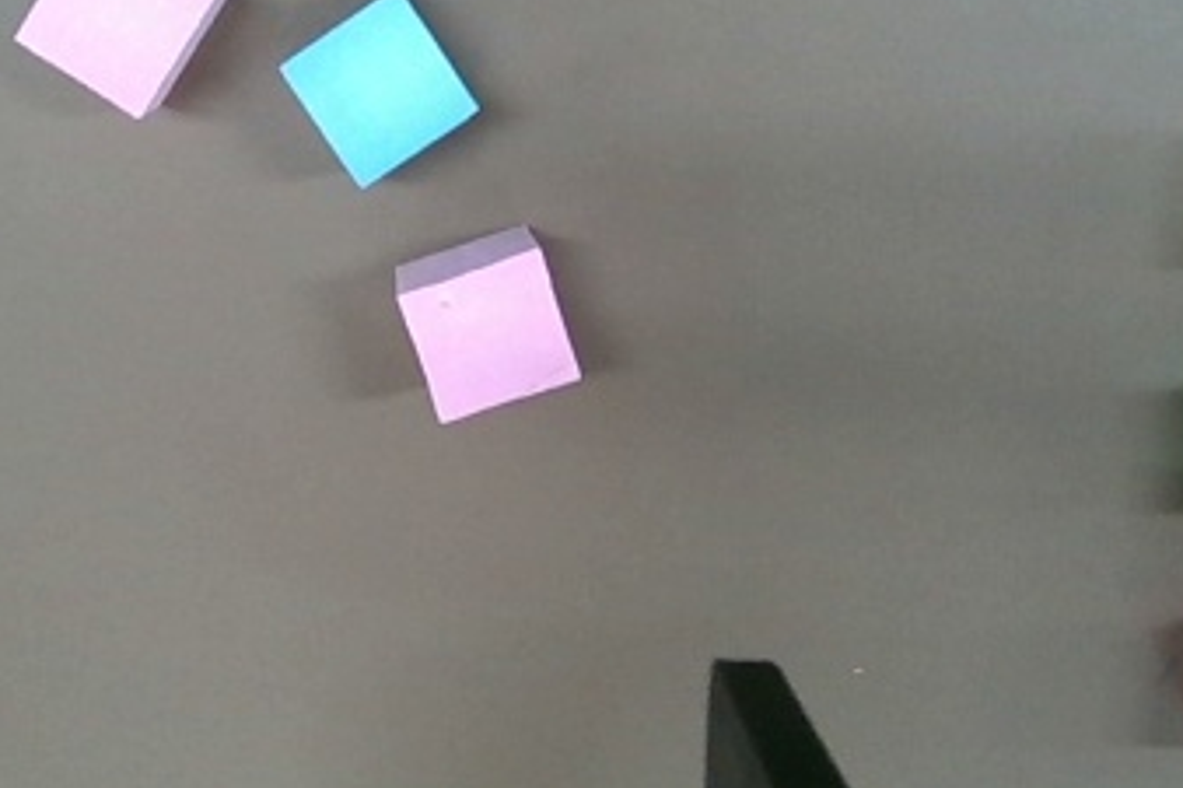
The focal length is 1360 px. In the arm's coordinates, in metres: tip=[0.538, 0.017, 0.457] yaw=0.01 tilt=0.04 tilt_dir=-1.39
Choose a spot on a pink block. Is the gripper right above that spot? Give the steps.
Pink block: at (120, 15)
Spot straight below the gripper: (363, 229)
Error right in the image ≈ -0.095 m
Error up in the image ≈ 0.098 m
Image right, in the arm's axes = (cos(yaw), sin(yaw)) = (cos(0.01), sin(0.01)) = (1.000, 0.010)
Image up, in the arm's axes = (-sin(yaw), cos(yaw)) = (-0.010, 1.000)
Move = error right × image right + error up × image up = -0.095 × (1.000, 0.010) + 0.098 × (-0.010, 1.000) = (-0.096, 0.097) m
New position = tip + move = (0.538, 0.017) + (-0.096, 0.097) = (0.442, 0.114) m
Length of the move = √((-0.096)² + 0.097²) = 0.136 m
Lined up (within 0.02 m)? 0.136 ≥ 0.02, so no
